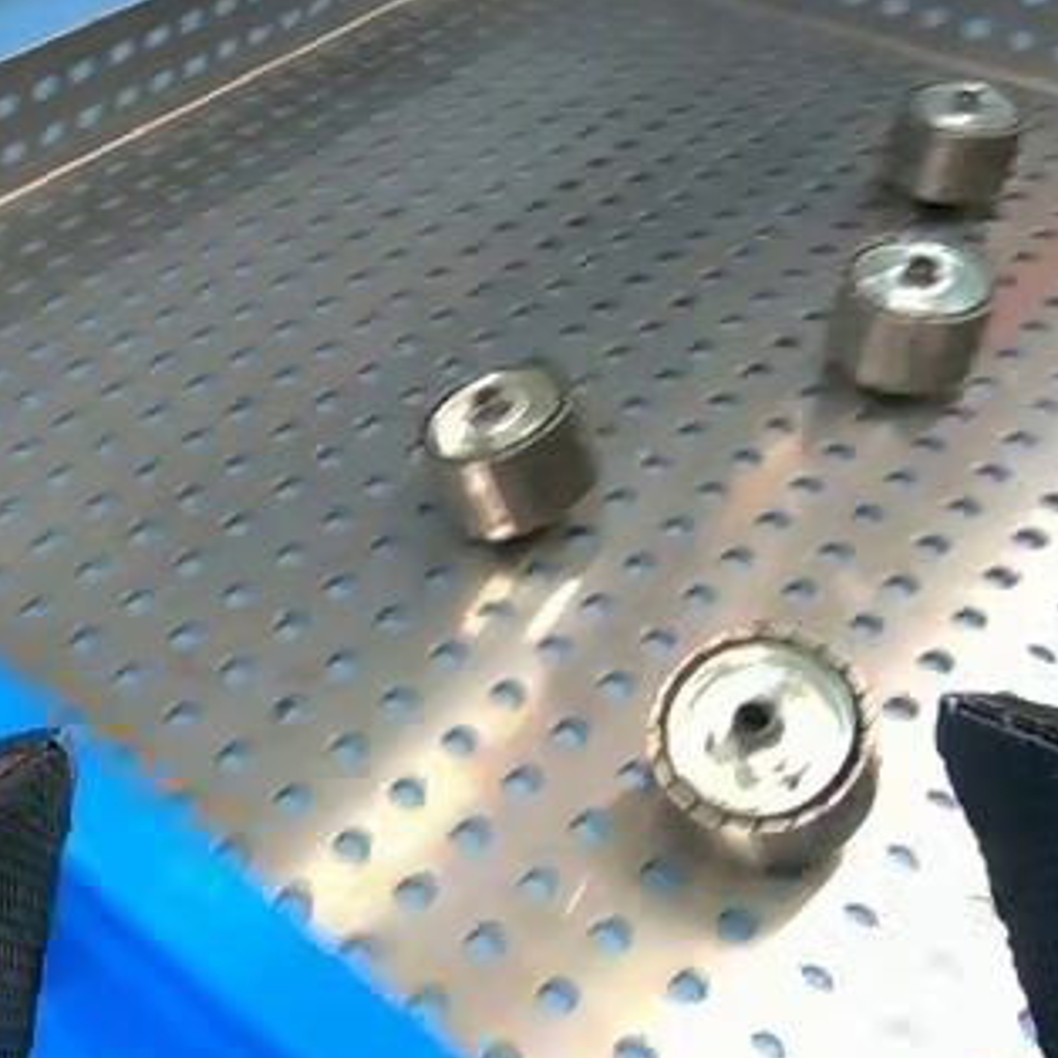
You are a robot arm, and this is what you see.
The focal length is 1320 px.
Estimate the metal roller at pixel (x=510, y=453)'s real width, not how big it looks in the image.
(1) 0.069 m
(2) 0.018 m
(3) 0.009 m
(4) 0.035 m
-> 4
